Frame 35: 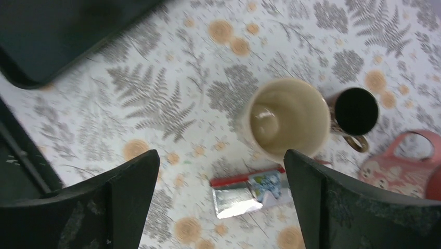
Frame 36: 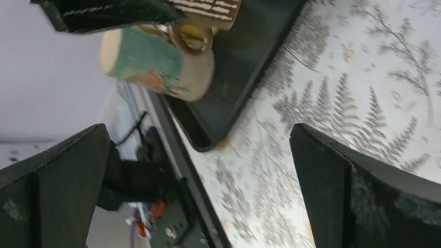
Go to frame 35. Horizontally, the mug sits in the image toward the right.
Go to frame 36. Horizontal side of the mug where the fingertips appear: right
